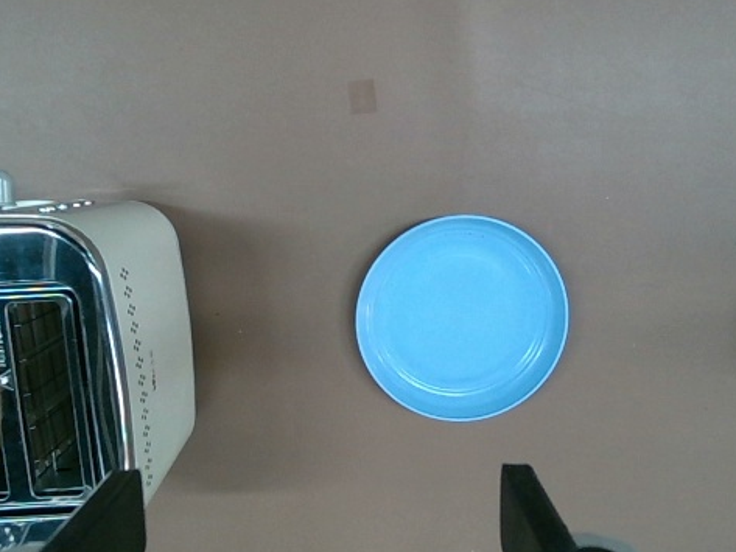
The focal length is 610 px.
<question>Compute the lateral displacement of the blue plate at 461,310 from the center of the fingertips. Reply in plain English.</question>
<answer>Measured sideways from the fingers, the position of the blue plate at 461,310 is 102 mm to the right.</answer>
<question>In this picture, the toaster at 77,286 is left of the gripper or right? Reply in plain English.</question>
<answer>Relative to my fingers, the toaster at 77,286 is on my left.</answer>
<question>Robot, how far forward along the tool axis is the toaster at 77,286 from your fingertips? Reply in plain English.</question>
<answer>The approach-axis offset between the TCP and the toaster at 77,286 is 227 mm.</answer>
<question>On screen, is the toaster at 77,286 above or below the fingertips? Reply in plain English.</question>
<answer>In the image, the toaster at 77,286 is above the fingertips.</answer>
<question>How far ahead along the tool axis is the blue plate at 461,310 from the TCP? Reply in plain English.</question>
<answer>The axial distance from the jaws to the blue plate at 461,310 is 409 mm.</answer>
